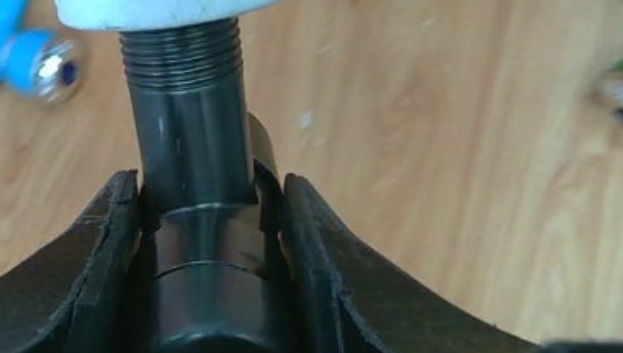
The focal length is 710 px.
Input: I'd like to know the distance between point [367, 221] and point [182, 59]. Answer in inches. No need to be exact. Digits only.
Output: 10
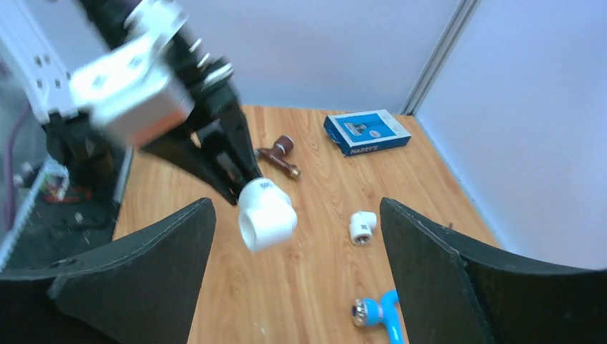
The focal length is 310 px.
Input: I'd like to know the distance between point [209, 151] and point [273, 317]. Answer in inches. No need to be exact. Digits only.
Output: 11
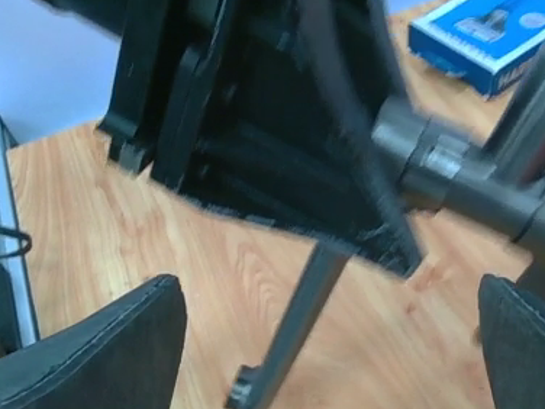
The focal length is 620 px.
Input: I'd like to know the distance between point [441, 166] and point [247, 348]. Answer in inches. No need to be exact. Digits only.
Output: 12
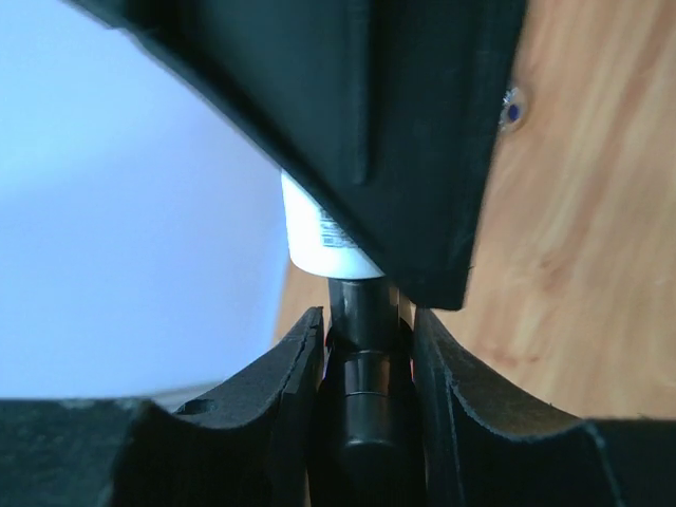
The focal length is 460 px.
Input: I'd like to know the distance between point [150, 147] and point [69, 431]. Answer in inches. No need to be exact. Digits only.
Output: 25
